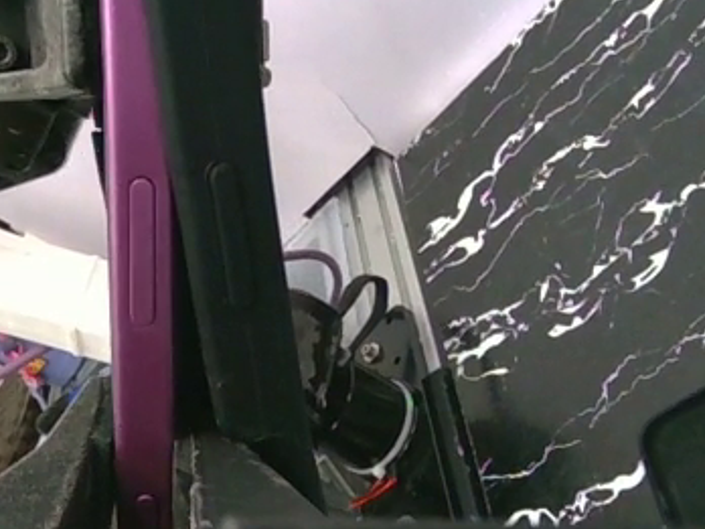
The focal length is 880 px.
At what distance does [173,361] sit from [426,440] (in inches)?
18.15

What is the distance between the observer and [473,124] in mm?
694

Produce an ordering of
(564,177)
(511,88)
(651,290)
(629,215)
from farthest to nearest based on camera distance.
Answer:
(511,88)
(564,177)
(629,215)
(651,290)

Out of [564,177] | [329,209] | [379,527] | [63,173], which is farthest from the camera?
[329,209]

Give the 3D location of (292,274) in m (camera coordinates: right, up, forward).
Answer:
(-0.057, -0.009, 0.804)

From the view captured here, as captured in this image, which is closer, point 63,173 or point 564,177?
point 564,177

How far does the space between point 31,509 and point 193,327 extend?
33 millimetres

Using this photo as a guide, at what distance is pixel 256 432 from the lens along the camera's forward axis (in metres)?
0.110

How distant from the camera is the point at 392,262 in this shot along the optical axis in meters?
0.691

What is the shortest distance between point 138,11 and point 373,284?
0.586 m

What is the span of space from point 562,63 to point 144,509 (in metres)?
0.587

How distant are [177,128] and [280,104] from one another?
66.4 centimetres

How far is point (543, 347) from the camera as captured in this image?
0.522 m

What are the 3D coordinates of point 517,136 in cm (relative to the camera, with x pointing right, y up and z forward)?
(11.0, 8.8, 64.3)

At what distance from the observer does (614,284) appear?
1.658 feet

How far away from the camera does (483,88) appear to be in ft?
2.327

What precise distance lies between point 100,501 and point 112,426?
0.072 feet

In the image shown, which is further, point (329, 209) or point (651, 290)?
point (329, 209)

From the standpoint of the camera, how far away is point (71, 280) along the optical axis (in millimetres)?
489

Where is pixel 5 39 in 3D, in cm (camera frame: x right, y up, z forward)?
(-6.5, 4.3, 15.8)

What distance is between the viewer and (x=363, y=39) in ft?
2.354

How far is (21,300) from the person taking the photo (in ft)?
1.567

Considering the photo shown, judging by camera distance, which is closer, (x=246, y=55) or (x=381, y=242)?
(x=246, y=55)
